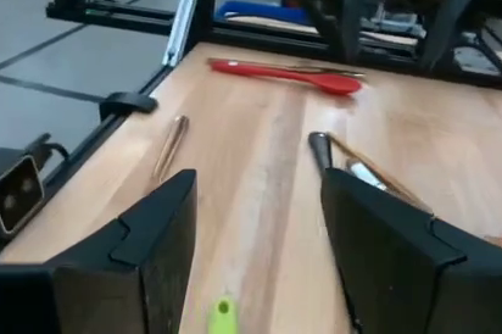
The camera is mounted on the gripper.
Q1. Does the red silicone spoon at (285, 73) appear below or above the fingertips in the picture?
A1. Above.

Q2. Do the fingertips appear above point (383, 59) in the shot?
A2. No.

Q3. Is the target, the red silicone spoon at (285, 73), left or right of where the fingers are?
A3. Right.

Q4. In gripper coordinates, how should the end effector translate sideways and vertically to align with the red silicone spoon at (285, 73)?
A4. 76 mm to the right and 76 mm down.

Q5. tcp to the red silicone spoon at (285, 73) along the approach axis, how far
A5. Roughly 422 mm.

